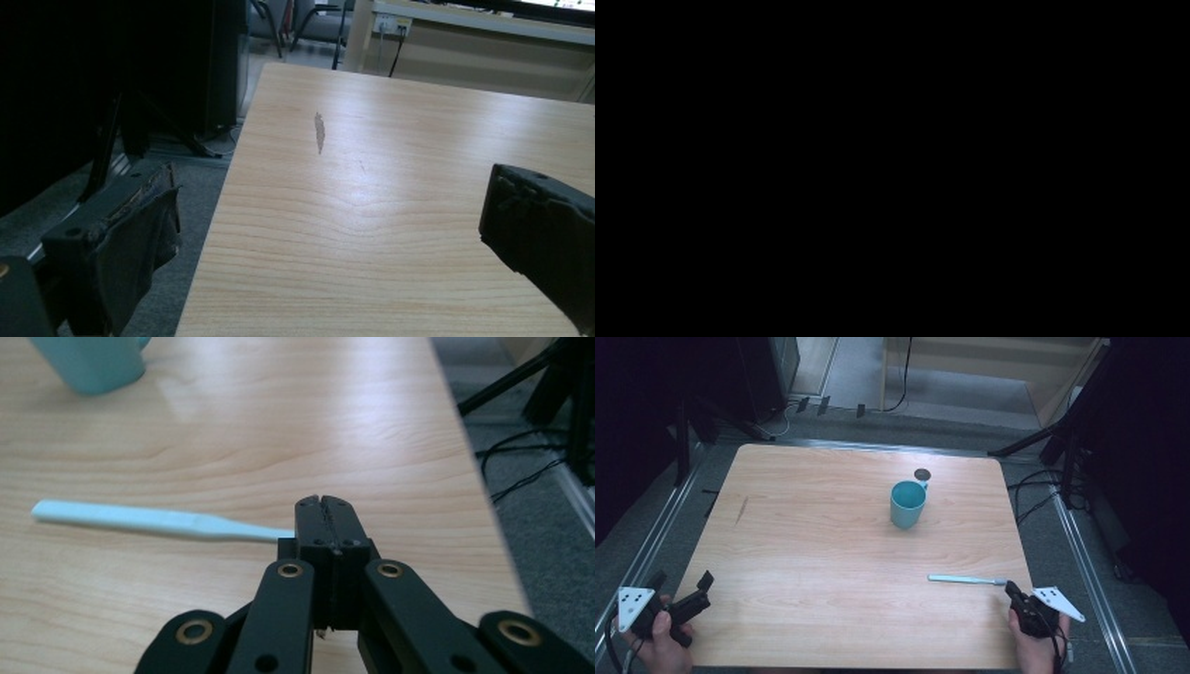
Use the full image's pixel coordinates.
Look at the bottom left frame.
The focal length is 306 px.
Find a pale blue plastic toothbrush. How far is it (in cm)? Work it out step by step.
Position in the image: (157, 521)
Edges: (161, 535), (163, 510)
Size in the image = √((163 − 161)² + (535 − 510)²) = 25 px
Physical size ≈ 1.4 cm
Distance = focal length × physical size ÷ size in the image = 306 × 1.4 ÷ 25 = 17.1 cm
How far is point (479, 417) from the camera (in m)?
1.232
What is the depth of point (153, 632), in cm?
12.9
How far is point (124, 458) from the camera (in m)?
0.209
